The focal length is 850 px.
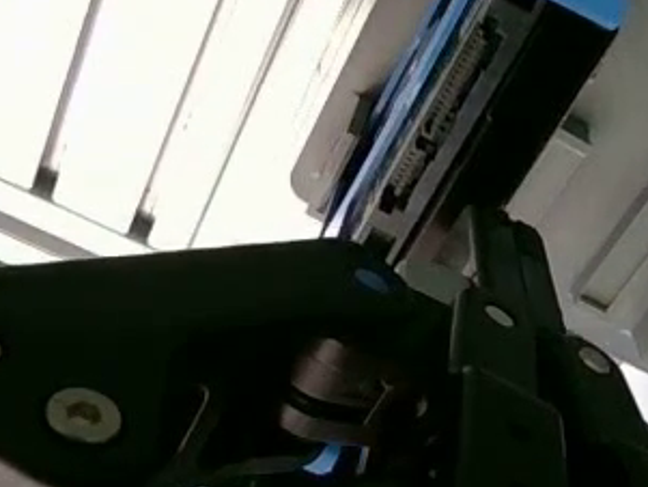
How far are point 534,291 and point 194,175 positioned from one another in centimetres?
21.6

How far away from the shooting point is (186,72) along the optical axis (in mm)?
321

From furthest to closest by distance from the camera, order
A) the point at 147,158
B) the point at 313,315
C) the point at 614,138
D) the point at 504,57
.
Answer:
1. the point at 147,158
2. the point at 614,138
3. the point at 504,57
4. the point at 313,315

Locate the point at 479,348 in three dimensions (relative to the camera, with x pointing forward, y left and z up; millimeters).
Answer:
(113, -21, -14)

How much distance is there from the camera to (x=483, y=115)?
0.155 metres

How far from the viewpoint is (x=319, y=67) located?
1.028 ft

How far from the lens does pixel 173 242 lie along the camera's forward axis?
0.355 metres

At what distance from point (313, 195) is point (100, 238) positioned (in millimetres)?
92

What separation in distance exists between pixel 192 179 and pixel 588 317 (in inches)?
6.47

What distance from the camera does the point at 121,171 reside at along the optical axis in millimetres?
343

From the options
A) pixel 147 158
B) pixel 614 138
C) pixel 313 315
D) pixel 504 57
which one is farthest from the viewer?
pixel 147 158

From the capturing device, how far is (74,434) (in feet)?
0.258

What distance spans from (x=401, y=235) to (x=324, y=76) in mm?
160

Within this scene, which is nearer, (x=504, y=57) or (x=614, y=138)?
(x=504, y=57)

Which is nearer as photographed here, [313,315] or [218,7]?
[313,315]

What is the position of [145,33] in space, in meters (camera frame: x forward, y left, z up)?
(0.317, 0.062, 0.073)

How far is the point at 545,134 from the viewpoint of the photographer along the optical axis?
0.507 feet

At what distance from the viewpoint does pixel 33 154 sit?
34.5cm

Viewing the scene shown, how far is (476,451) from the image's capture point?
87 mm

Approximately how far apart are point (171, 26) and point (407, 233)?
180 mm

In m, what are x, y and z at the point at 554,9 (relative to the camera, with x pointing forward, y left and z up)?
(0.144, -0.039, 0.039)

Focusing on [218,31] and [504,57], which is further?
[218,31]

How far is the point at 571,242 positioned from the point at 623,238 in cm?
2.0
